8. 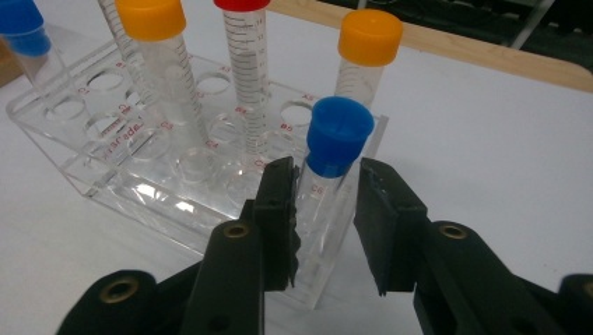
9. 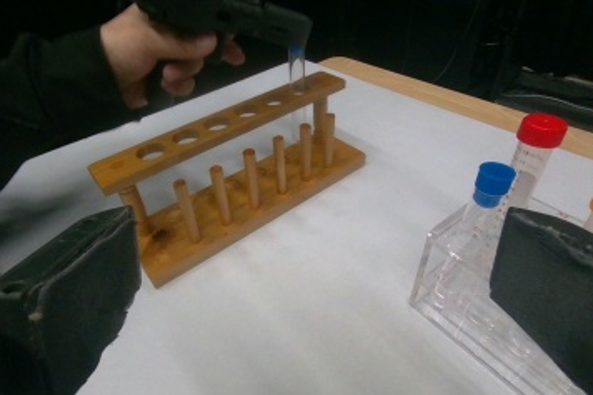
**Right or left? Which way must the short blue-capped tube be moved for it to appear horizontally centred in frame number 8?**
right

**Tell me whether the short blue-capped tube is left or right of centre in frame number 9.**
right

